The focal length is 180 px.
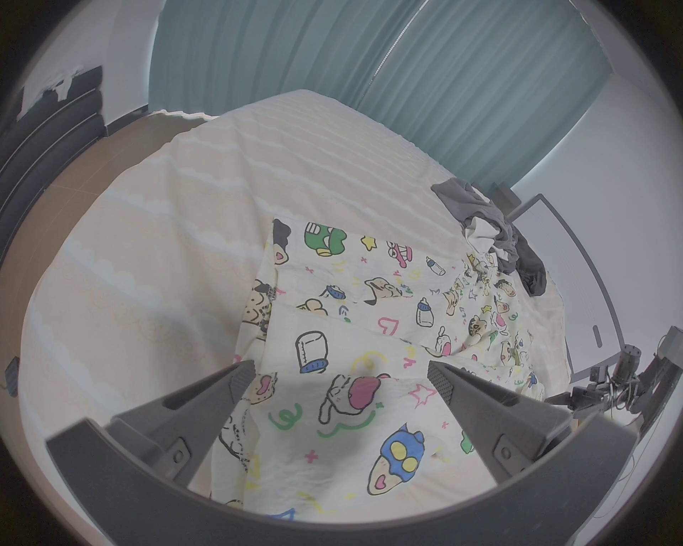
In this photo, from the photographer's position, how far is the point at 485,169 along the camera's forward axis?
129.0cm

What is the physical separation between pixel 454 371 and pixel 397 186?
0.416m

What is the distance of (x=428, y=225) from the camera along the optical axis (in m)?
0.356

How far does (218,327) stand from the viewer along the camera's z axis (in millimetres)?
115

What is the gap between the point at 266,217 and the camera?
0.189m

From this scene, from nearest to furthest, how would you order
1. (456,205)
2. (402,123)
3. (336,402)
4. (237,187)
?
(336,402)
(237,187)
(456,205)
(402,123)

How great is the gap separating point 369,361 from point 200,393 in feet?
0.352

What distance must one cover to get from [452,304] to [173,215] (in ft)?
1.154

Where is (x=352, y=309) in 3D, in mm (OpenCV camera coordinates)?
(10, 33, 167)

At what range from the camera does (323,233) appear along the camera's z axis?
0.675 feet

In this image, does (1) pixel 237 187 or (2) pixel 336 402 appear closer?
(2) pixel 336 402

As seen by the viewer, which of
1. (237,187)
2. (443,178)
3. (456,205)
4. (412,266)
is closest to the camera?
(237,187)

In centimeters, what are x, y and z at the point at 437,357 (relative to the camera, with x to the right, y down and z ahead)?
(9.3, 8.2, 15.8)

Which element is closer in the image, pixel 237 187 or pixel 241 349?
pixel 241 349

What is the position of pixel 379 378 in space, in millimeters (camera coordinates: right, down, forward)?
(27, 75, 121)

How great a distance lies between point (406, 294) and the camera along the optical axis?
0.207 metres

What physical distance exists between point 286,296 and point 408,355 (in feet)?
0.369

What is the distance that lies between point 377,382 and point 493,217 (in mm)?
560

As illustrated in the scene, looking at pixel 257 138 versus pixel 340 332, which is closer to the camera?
pixel 340 332

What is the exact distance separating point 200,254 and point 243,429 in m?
0.137

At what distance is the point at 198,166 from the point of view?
18.5 centimetres

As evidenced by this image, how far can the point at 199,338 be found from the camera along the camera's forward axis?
10.5 cm

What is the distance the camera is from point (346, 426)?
91mm
